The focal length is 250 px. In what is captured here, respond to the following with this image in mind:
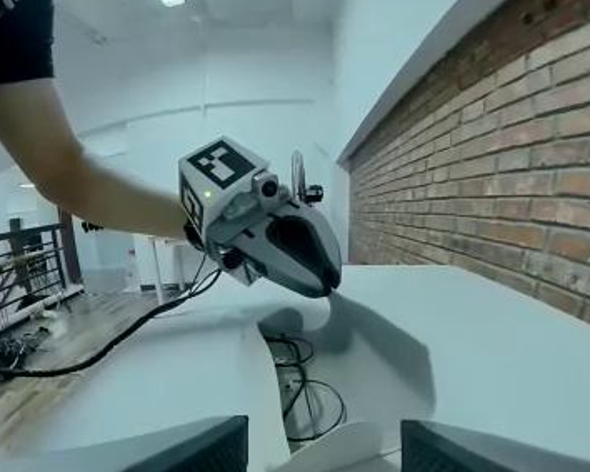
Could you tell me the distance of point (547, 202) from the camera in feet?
1.330

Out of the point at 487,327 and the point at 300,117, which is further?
the point at 300,117

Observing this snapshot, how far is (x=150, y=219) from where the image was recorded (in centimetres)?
32.2

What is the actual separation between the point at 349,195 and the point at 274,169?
860mm

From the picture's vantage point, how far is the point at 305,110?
2714 millimetres

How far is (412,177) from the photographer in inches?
49.24

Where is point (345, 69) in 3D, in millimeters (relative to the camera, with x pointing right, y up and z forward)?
(491, 1830, 2604)

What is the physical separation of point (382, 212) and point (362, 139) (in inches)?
34.18

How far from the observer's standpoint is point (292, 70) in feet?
8.754

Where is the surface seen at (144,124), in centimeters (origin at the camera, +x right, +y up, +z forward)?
(-181.9, 141.0, 291.9)

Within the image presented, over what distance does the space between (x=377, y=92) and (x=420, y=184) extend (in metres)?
0.605

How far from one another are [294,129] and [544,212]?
8.621 ft

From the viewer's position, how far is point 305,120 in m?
2.728

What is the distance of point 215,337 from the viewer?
25.2cm

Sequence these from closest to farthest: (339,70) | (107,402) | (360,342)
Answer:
(107,402) < (360,342) < (339,70)

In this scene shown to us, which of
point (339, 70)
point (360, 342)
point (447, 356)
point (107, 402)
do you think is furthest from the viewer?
point (339, 70)

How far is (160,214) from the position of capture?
1.059ft

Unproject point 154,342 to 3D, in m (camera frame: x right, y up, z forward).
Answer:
(-0.155, -0.106, 0.241)

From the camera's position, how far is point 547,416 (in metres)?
0.101

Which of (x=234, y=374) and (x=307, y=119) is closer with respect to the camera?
(x=234, y=374)

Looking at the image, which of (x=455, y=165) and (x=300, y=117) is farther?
(x=300, y=117)

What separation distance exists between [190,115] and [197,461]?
11.022 feet

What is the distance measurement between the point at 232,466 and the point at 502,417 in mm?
187
